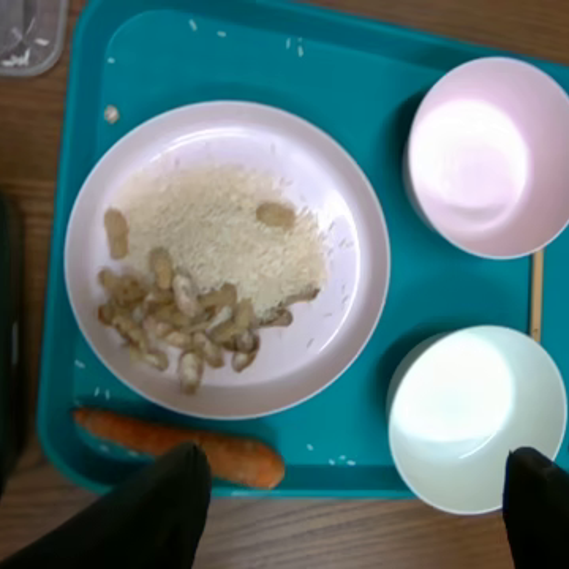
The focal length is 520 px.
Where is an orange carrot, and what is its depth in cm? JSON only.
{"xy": [247, 463], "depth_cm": 30.2}
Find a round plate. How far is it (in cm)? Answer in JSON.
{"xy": [250, 135], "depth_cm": 30.8}
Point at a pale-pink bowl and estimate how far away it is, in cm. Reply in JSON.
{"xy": [495, 147], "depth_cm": 35.1}
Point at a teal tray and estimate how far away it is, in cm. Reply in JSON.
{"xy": [169, 54], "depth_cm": 30.2}
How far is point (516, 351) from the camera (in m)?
0.351
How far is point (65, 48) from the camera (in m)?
0.292
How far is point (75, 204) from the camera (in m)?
0.278
